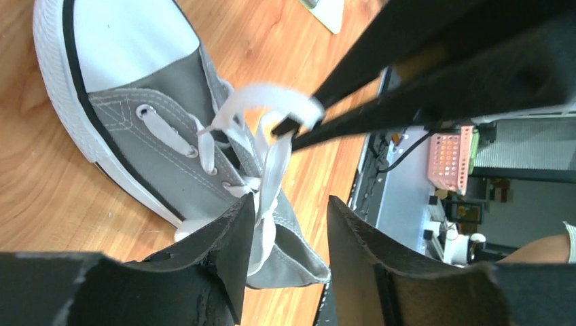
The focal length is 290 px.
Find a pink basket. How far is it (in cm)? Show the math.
Pixel: (449, 155)
Endpoints: (429, 156), (469, 160)
Size in the image = sqrt((469 - 429)**2 + (160 - 156)**2) = 40 px
True size ~ 12.0 cm
Distance from the camera = focal length * true size / size in the image = 290 * 12.0 / 40 = 87.0 cm
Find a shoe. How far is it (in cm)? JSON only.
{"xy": [149, 108], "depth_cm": 14.8}
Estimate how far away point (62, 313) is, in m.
0.030
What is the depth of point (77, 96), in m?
0.135
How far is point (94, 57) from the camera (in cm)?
13.2
